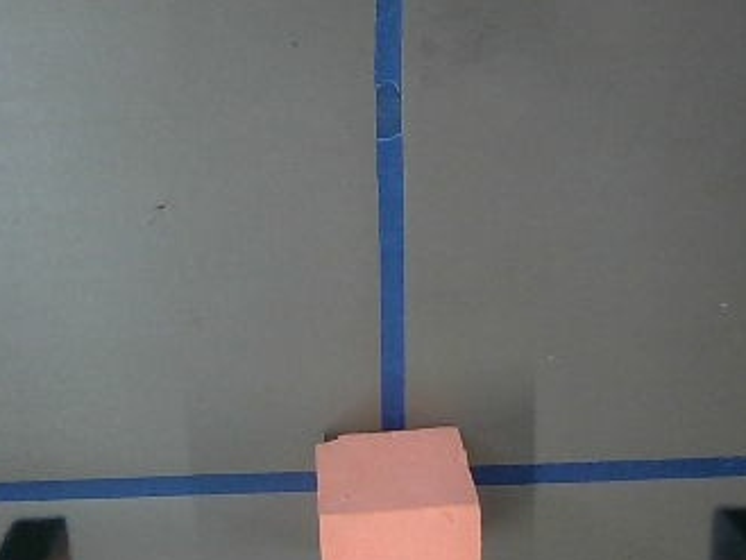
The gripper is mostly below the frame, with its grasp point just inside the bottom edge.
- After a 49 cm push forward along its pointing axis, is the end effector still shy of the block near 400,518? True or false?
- false
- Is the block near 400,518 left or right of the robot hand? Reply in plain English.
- Compared with the jaws, the block near 400,518 is off to the right.
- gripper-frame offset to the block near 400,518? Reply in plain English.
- Measured from the fingertips in the end effector's frame, the block near 400,518 lies 2.3 cm to the right, 10.4 cm down and 22.6 cm forward.
